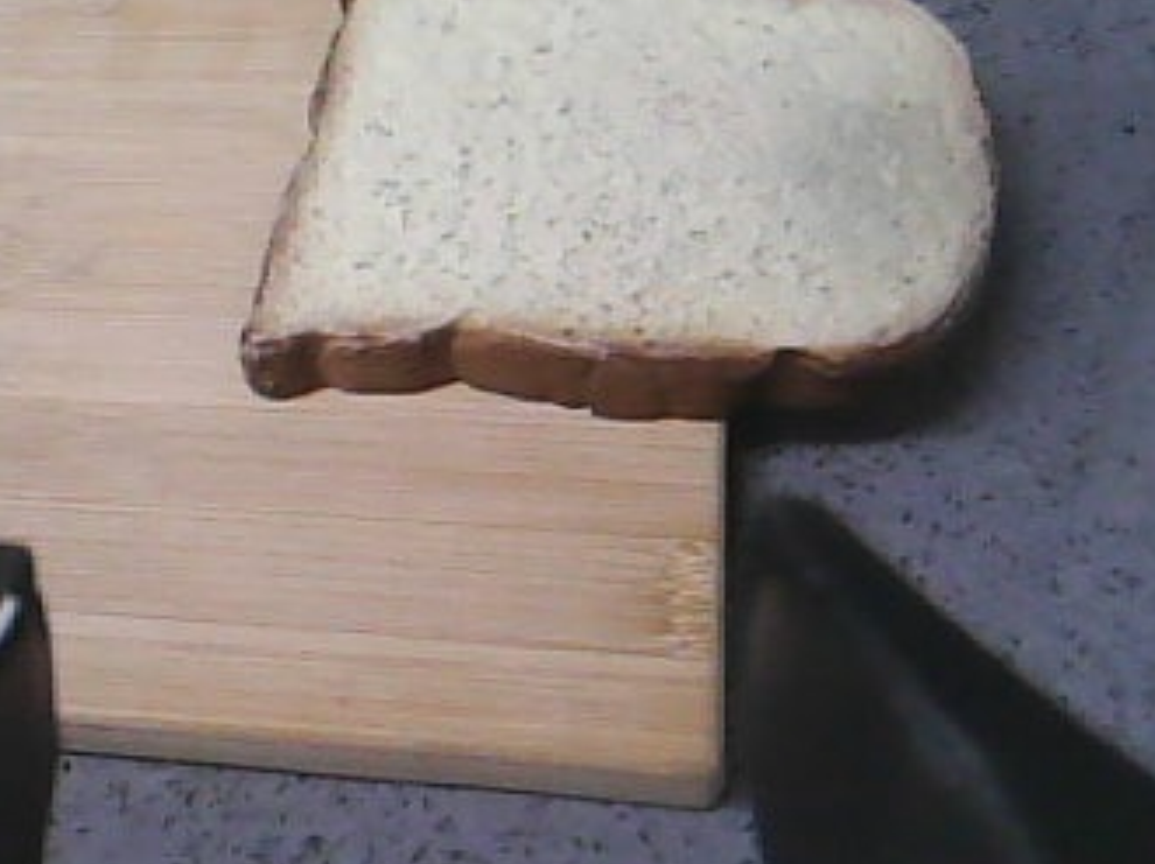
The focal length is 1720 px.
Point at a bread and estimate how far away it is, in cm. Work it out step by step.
Pixel: (631, 194)
Edges: (288, 187), (991, 202)
Span in pixels = sqrt((991 - 288)^2 + (202 - 187)^2) = 703 px
Physical span: about 13.5 cm
Depth = focal length * physical span / span in pixels = 1720 * 13.5 / 703 = 33.0 cm
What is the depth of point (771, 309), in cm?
31.4
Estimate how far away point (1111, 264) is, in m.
0.351
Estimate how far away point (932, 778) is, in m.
0.080
